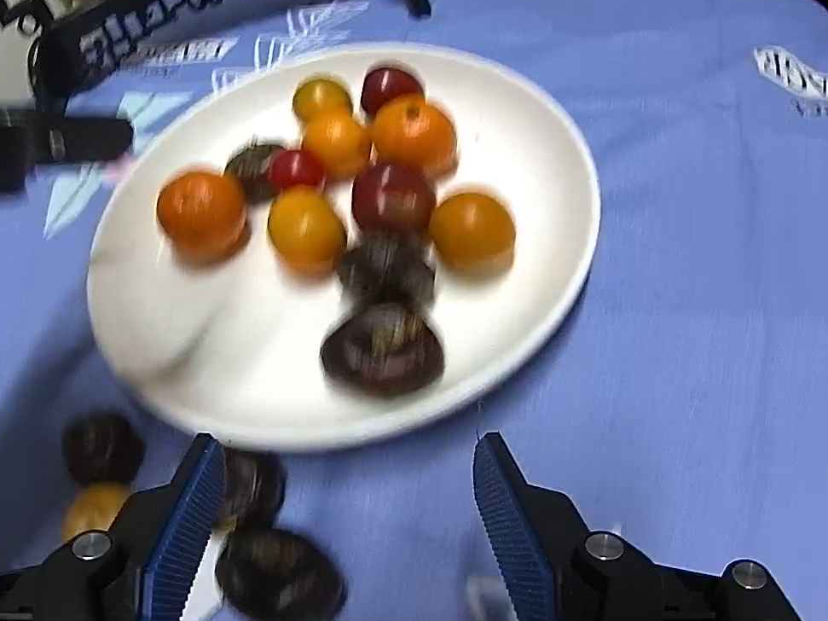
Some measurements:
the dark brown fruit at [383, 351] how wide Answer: Somewhere near 1.6 inches.
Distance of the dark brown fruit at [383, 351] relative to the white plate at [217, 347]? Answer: Best guess: 3.4 inches.
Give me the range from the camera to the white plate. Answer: The camera is 9.3 inches from the white plate.
